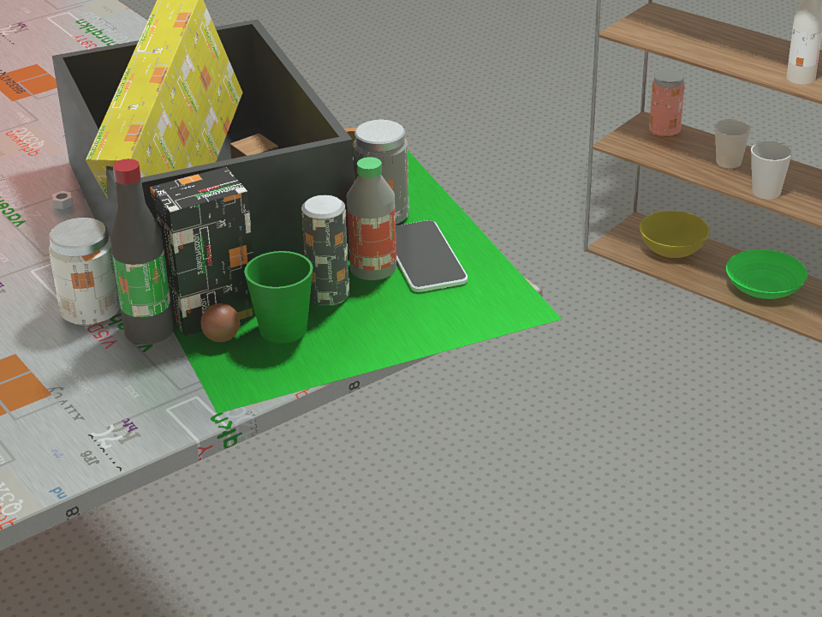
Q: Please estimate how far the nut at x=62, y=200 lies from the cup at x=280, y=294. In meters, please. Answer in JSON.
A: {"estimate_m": 0.48}
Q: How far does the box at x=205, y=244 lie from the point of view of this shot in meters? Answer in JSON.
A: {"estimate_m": 1.84}
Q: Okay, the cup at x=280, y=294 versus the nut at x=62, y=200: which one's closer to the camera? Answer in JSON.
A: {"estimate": "cup"}
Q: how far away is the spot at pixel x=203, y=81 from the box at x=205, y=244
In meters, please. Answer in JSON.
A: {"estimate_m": 0.32}
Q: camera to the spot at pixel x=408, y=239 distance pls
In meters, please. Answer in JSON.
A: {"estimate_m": 2.05}
